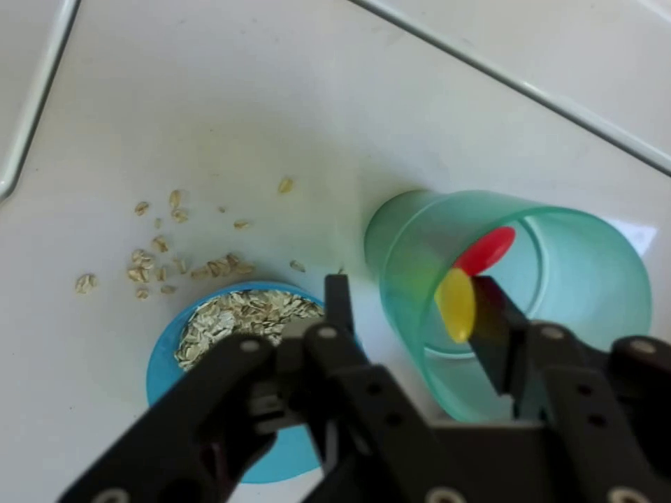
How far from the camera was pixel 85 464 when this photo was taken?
1.085 ft

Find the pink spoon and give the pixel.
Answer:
(488,249)

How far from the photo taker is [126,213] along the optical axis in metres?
0.291

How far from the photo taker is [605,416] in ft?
0.300

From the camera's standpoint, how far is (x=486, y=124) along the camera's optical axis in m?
0.310

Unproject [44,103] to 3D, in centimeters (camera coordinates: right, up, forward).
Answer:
(-15.9, 8.1, 27.4)

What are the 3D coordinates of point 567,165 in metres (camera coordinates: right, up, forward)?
(0.144, 0.054, 0.325)

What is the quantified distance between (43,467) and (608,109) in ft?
1.388

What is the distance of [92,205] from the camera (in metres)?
0.288

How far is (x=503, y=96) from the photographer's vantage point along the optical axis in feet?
1.008

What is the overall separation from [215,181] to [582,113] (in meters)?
0.224

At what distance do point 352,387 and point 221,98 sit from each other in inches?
8.92

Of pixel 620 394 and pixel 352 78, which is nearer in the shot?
pixel 620 394

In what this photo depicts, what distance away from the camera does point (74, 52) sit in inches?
10.51

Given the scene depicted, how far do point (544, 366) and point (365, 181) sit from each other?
0.210 metres

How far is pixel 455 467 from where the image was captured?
76mm

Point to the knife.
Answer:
(457, 306)

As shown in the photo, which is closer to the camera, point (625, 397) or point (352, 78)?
point (625, 397)

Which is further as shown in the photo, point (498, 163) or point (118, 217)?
point (498, 163)
